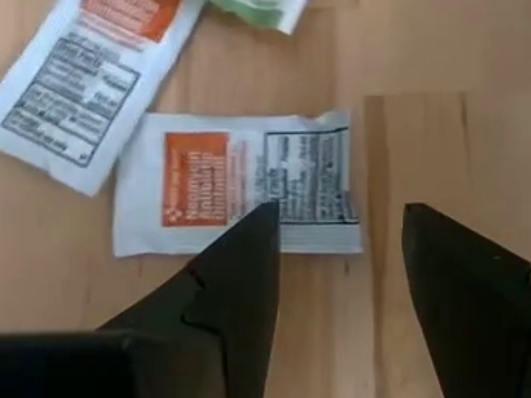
- Does the left side of the frame lie nearer to the white antiseptic towelette packet at (70,99) than the right side does?
= yes
- If the right half of the photo were blacked out, could you still see the white antiseptic towelette packet at (70,99)?
= yes
